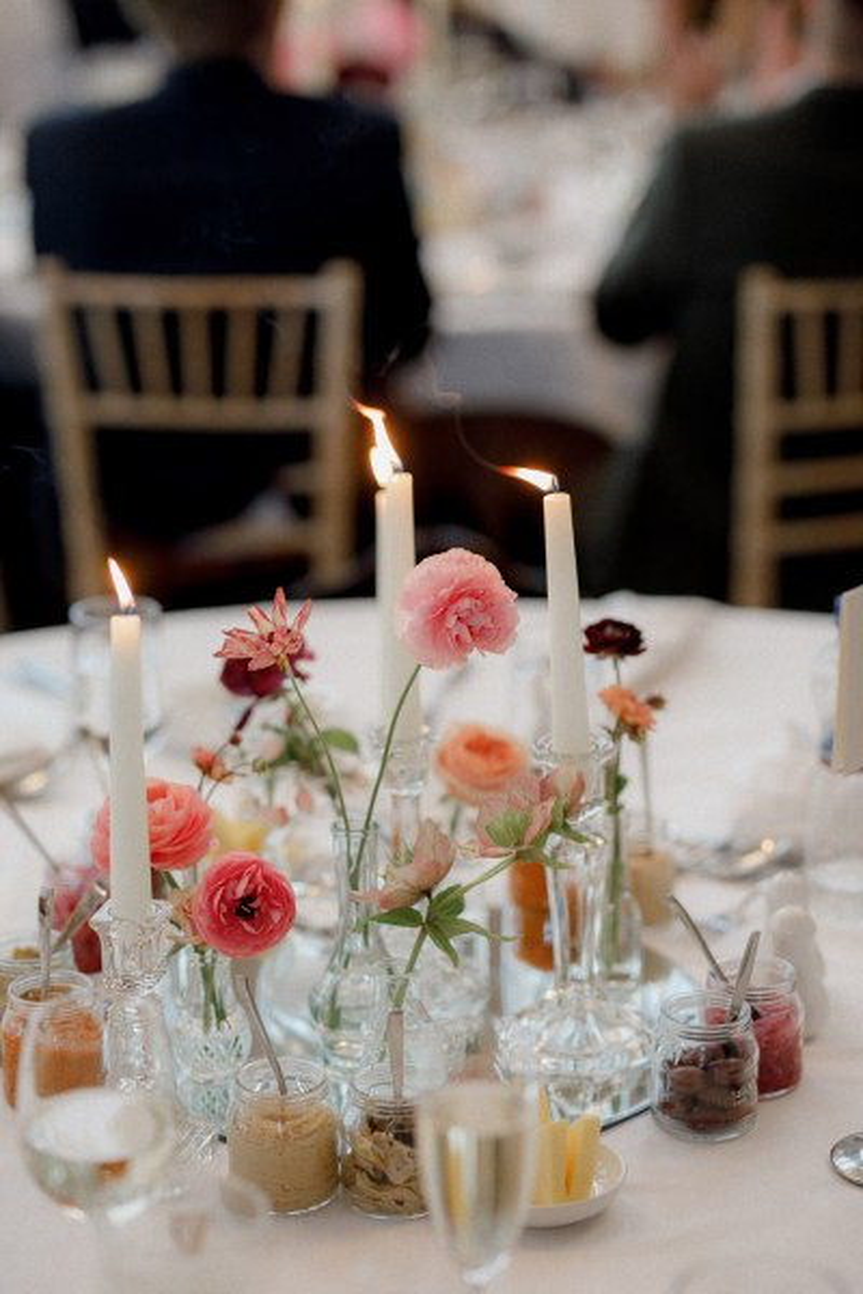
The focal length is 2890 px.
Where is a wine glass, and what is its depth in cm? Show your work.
Pixel: (87, 1118)
Edges: (39, 1003), (128, 1217)
Span in the image = √((128 - 39)² + (1217 - 1003)²) = 232 px
True span ≈ 11.2 cm
Depth = focal length · true span / span in the image = 2890 · 11.2 / 232 = 139.5 cm
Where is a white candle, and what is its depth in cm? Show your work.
Pixel: (128, 766)
Edges: (115, 563), (137, 921)
Span in the image = √((137 - 115)² + (921 - 563)²) = 359 px
True span ≈ 19.4 cm
Depth = focal length · true span / span in the image = 2890 · 19.4 / 359 = 156.2 cm
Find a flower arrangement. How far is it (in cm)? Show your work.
Pixel: (620, 727)
Edges: (615, 956), (620, 624)
Span in the image = √((620 - 615)² + (956 - 624)²) = 332 px
True span ≈ 20.3 cm
Depth = focal length · true span / span in the image = 2890 · 20.3 / 332 = 176.7 cm
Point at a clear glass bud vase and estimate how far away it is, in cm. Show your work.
Pixel: (352, 958)
Edges: (339, 1092), (361, 824)
Span in the image = √((361 - 339)² + (1092 - 824)²) = 269 px
True span ≈ 15.8 cm
Depth = focal length · true span / span in the image = 2890 · 15.8 / 269 = 169.7 cm
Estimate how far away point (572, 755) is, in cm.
166.0
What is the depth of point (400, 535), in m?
1.72
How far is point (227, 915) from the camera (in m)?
1.56
